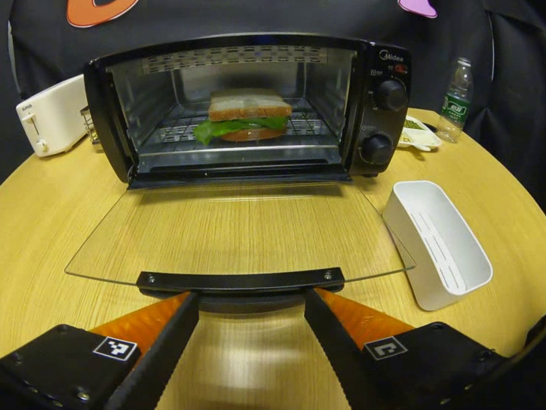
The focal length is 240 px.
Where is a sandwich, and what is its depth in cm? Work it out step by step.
Location: (249, 112)
Endpoints: (208, 117), (291, 110)
Apparent span = sqrt((291 - 208)**2 + (117 - 110)**2) = 83 px
Real span ~ 10.9 cm
Distance from the camera = focal length * real span / apparent span = 240 * 10.9 / 83 = 31.5 cm
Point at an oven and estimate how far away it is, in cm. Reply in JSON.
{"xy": [336, 78], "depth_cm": 24.0}
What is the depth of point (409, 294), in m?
0.178
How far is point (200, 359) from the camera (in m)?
0.146
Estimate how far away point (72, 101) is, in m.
0.410
